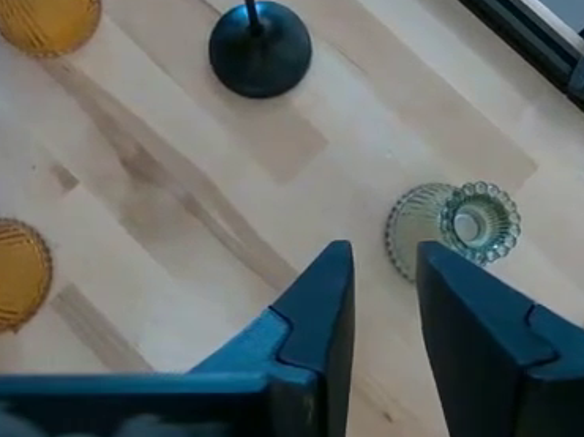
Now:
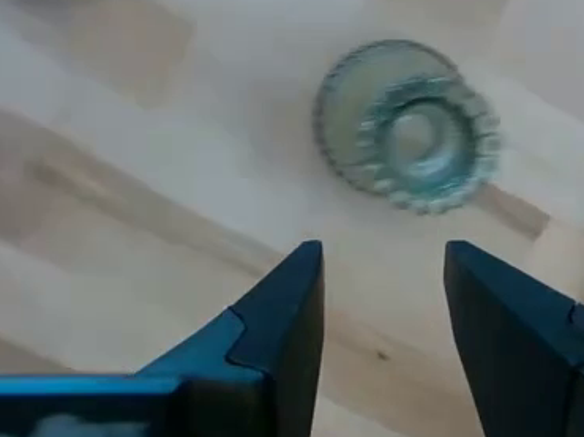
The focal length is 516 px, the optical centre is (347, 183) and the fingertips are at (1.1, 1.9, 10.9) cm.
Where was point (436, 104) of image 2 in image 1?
[488, 202]
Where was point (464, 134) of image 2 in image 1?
[501, 222]
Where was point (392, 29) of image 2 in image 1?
[449, 178]
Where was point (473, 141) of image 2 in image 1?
[506, 225]
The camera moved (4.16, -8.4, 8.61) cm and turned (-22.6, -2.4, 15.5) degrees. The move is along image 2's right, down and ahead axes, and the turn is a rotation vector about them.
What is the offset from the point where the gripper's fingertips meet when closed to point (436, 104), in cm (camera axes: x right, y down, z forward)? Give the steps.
In image 1: (488, 202)
Lens distortion: small
With the camera's turn undone = (488, 202) rotated by (22.6, 2.4, -15.5) degrees = (495, -56)
Shift in y = -56 - 104 = -160 px
Pixels from centre = -56 - 183 = -239 px
Depth = (focal length × move down - pixels from centre × move ahead) / shift = (516 × (-8.4) - (-239) × 8.61) / (-160) = (-4334.4 - (-2057.79)) / (-160) = -2276.61 / (-160) = 14.2 cm
Right of the camera = (x - centre x) × depth / focal length = (436 - 347) × 14.2 / 516 = 2.4 cm
Down from the camera = (y - centre y) × depth / focal length = (104 - 183) × 14.2 / 516 = -2.2 cm
Offset = (right, down, depth) - fingertips = (2.4, -2.2, 14.2) - (1.1, 1.9, 10.9) = (1.3, -4.1, 3.3) cm
Between the fingers? no
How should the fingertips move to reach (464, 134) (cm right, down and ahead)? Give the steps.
In image 1: (501, 222)
Lens distortion: small
With the camera's turn undone = (501, 222) rotated by (22.6, 2.4, -15.5) degrees = (512, -37)
Shift in y = -37 - 134 = -171 px
Pixels from centre = -37 - 183 = -220 px
Depth = (focal length × move down - pixels from centre × move ahead) / shift = (516 × (-8.4) - (-220) × 8.61) / (-171) = (-4334.4 - (-1894.2)) / (-171) = -2440.2 / (-171) = 14.3 cm
Right of the camera = (x - centre x) × depth / focal length = (464 - 347) × 14.3 / 516 = 3.2 cm
Down from the camera = (y - centre y) × depth / focal length = (134 - 183) × 14.3 / 516 = -1.4 cm
Offset = (right, down, depth) - fingertips = (3.2, -1.4, 14.3) - (1.1, 1.9, 10.9) = (2.1, -3.3, 3.4) cm
Between the fingers? no
